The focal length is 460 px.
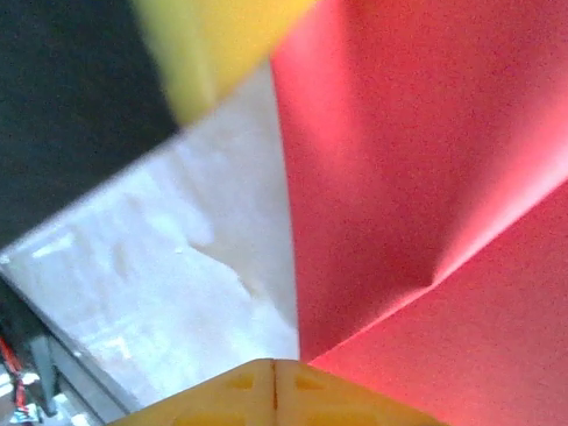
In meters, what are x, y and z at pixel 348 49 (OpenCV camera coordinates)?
(0.010, -0.025, 0.071)

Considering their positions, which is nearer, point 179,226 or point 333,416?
point 333,416

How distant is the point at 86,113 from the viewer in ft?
0.154

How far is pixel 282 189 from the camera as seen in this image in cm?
9.0

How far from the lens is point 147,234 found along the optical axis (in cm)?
13.6

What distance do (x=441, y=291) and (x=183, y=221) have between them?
70 mm

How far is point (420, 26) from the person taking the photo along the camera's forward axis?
6.2 centimetres

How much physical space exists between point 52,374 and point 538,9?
310 millimetres

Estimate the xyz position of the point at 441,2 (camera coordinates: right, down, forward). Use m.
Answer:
(0.020, -0.027, 0.059)

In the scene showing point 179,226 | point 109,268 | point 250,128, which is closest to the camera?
point 250,128

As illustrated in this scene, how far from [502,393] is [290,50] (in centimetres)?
6.4

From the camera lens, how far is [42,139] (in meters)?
0.048

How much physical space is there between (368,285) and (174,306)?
75mm

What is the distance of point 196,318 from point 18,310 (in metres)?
0.214

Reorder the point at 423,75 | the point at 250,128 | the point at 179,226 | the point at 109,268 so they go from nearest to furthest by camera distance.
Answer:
1. the point at 423,75
2. the point at 250,128
3. the point at 179,226
4. the point at 109,268

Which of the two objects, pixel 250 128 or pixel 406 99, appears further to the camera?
pixel 250 128

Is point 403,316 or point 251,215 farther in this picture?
point 251,215

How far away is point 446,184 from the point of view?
0.216 feet

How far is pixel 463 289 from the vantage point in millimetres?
69

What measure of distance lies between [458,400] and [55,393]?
0.284 metres

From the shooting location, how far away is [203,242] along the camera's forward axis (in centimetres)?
11.5

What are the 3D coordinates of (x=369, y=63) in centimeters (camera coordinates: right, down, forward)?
(1.3, -2.2, 6.9)

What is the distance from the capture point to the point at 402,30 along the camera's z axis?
6.4 cm
